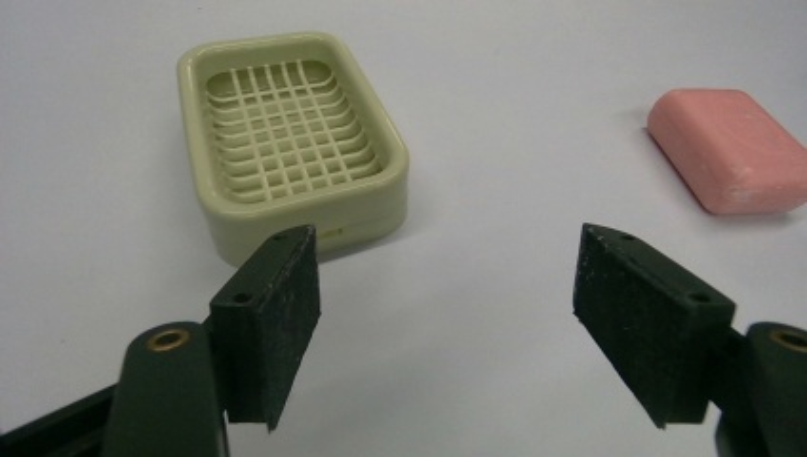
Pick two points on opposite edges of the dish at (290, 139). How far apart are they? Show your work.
True size: about 8.4 cm
Edge pixels: (191, 158), (397, 132)
Apparent size = sqrt((397 - 191)^2 + (158 - 132)^2) = 208 px
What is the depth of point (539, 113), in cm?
24.9
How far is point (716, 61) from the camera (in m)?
0.309
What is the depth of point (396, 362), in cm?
15.0
